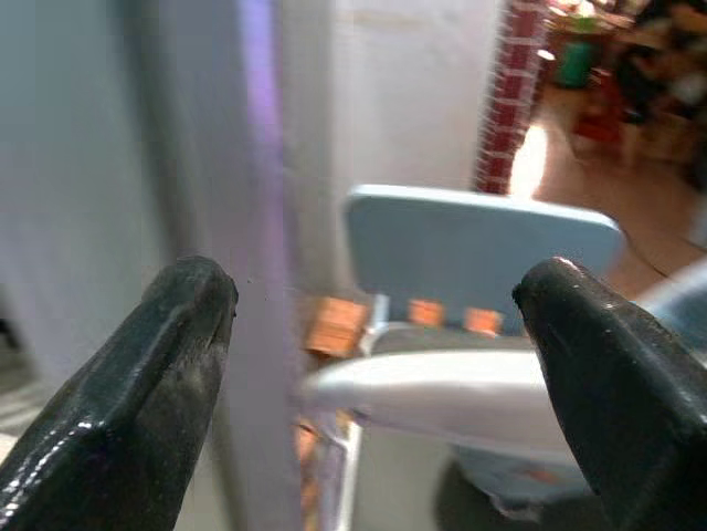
How far away does the surface at [402, 16] sit from the point where this was shot?
a. 17.6 in
b. 33.0 in
c. 9.4 in
b. 33.0 in

Say the depth of the surface at [447, 135].
a. 35.9 in
b. 19.1 in
a. 35.9 in

Give me the range from the camera to the surface at [562, 344].
a. 3.3 in
b. 5.2 in
a. 3.3 in

Taking depth into account, what's the distance between the surface at [327, 129] and the surface at [447, 135]?
a. 9.8 in
b. 17.6 in
a. 9.8 in

Distance from the surface at [520, 131] to the surface at [402, 16]?
a. 26.1 in
b. 12.3 in
b. 12.3 in

